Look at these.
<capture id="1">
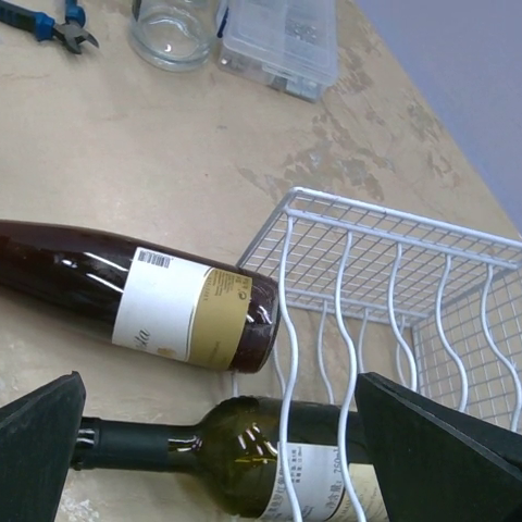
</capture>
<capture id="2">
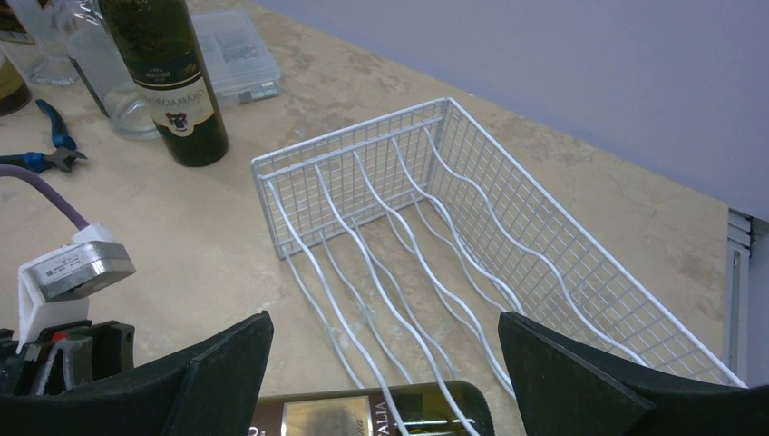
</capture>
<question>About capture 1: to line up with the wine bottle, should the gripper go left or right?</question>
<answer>left</answer>
